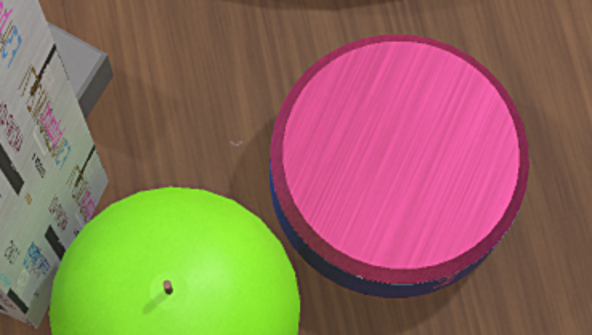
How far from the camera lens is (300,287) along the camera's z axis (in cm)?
50.1

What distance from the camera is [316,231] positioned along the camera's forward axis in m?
0.470

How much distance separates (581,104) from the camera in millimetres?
520

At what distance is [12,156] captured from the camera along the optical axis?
37.7 centimetres

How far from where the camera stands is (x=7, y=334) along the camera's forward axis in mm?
494
